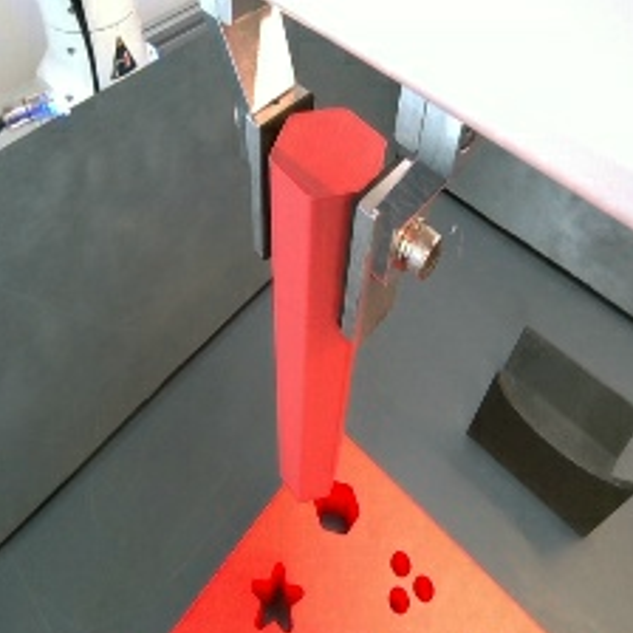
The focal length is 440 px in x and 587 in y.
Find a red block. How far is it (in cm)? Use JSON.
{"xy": [323, 162], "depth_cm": 12.1}
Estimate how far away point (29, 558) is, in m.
0.376
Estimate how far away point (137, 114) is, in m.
0.432
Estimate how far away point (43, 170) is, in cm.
38.7
